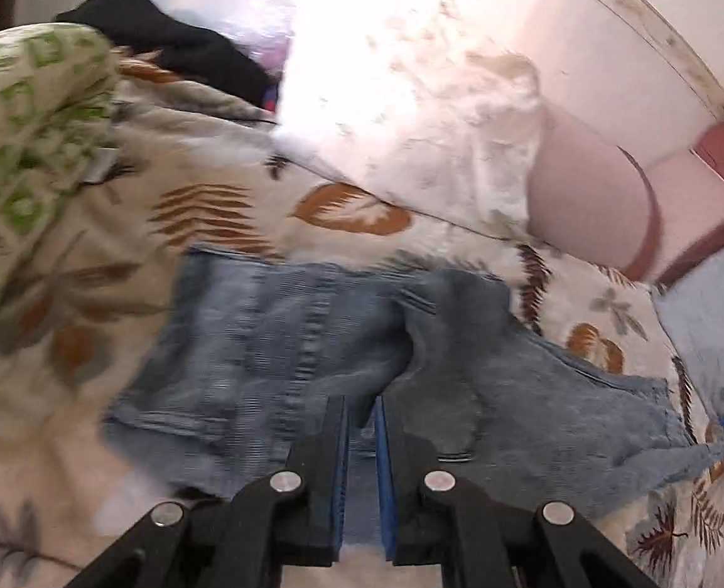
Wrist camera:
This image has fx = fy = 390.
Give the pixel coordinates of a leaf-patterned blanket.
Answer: (71, 477)
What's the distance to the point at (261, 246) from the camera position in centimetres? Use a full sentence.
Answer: From the lens, the point at (261, 246) is about 34.6 cm away.
